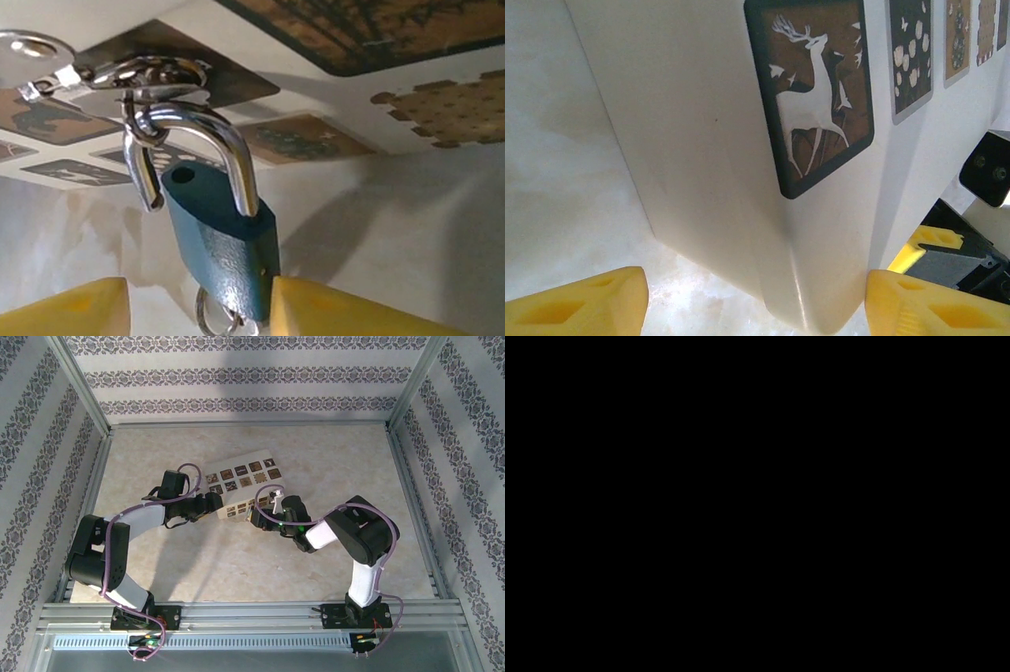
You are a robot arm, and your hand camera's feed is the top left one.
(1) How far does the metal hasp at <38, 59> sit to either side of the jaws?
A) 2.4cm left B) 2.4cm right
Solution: A
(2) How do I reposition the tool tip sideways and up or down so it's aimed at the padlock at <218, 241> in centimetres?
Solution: 0.3cm right; 1.3cm up.
